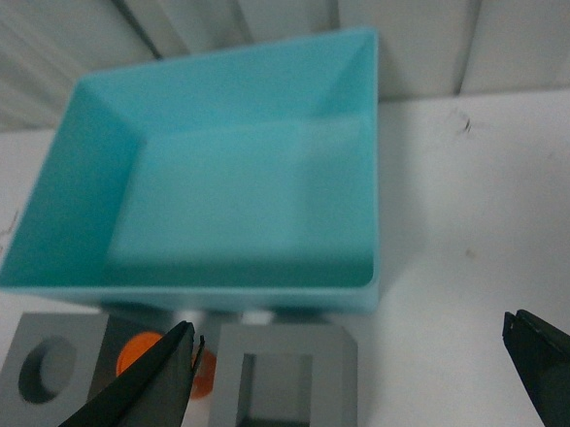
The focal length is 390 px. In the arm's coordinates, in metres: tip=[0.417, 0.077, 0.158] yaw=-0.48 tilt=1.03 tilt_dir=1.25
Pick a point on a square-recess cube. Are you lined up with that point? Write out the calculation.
Square-recess cube: at (279, 393)
Going straight down, the gripper lands at: (388, 403)
Offset right in the picture ≈ -0.069 m
Offset up in the picture ≈ 0.001 m
Picture right, in the arm's axes = (cos(yaw), sin(yaw)) = (cos(-0.48), sin(-0.48)) = (0.887, -0.462)
Picture up, in the arm's axes = (-sin(yaw), cos(yaw)) = (0.462, 0.887)
Move = offset right × picture right + offset up × picture up = -0.069 × (0.887, -0.462) + 0.001 × (0.462, 0.887) = (-0.061, 0.033) m
New position = tip + move = (0.417, 0.077) + (-0.061, 0.033) = (0.356, 0.110) m
Length of the move = √((-0.061)² + 0.033²) = 0.069 m
Lined up (within 0.02 m)? 0.069 ≥ 0.02, so no
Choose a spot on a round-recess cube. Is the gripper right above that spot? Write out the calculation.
Round-recess cube: at (50, 368)
Going straight down, the gripper lands at: (388, 403)
Offset right in the picture ≈ -0.266 m
Offset up in the picture ≈ 0.022 m
Picture right, in the arm's axes = (cos(yaw), sin(yaw)) = (cos(-0.48), sin(-0.48)) = (0.887, -0.462)
Picture up, in the arm's axes = (-sin(yaw), cos(yaw)) = (0.462, 0.887)
Move = offset right × picture right + offset up × picture up = -0.266 × (0.887, -0.462) + 0.022 × (0.462, 0.887) = (-0.226, 0.142) m
New position = tip + move = (0.417, 0.077) + (-0.226, 0.142) = (0.191, 0.219) m
Length of the move = √((-0.226)² + 0.142²) = 0.267 m
Lined up (within 0.02 m)? 0.267 ≥ 0.02, so no
